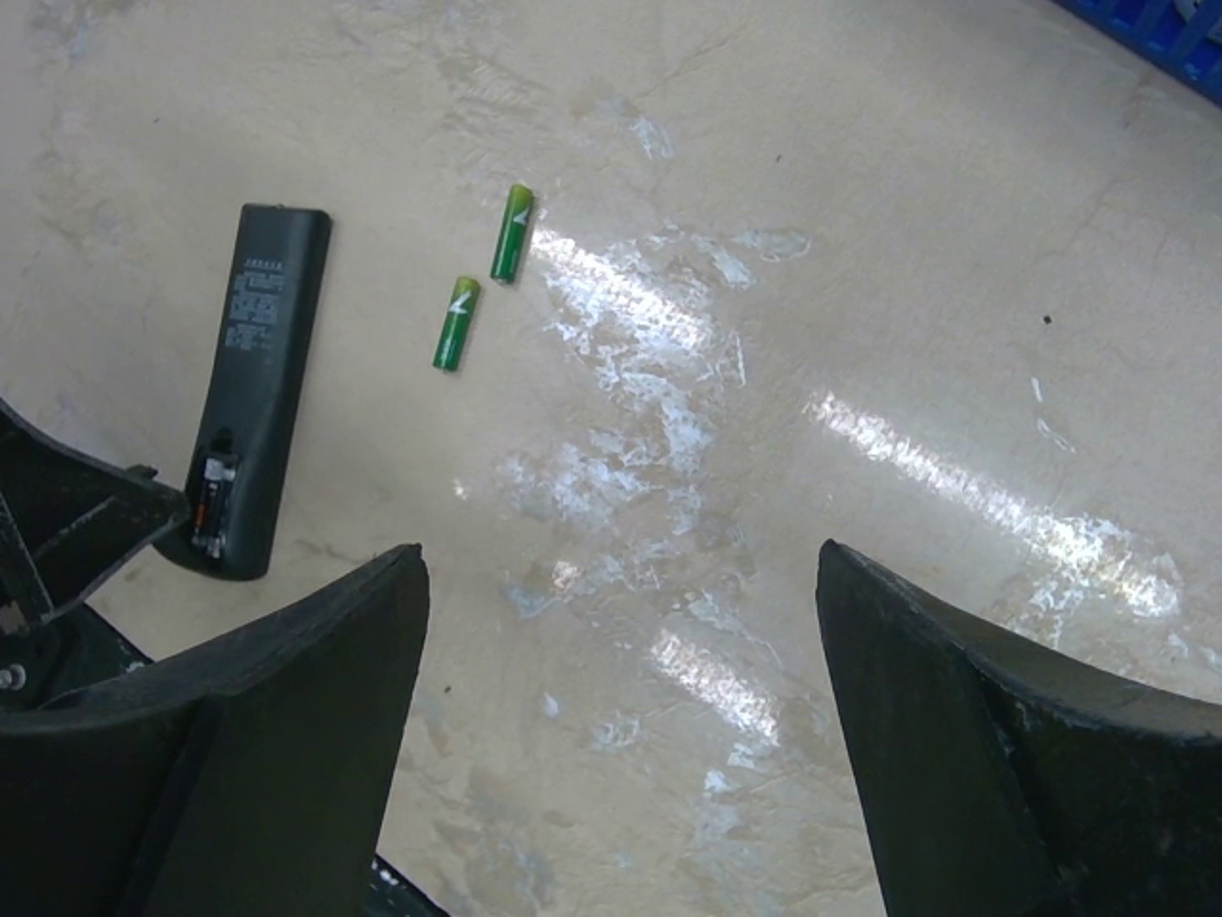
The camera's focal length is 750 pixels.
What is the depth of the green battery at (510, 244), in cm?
34.4
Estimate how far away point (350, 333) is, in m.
0.363
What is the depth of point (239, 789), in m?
0.077
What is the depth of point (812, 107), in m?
0.313
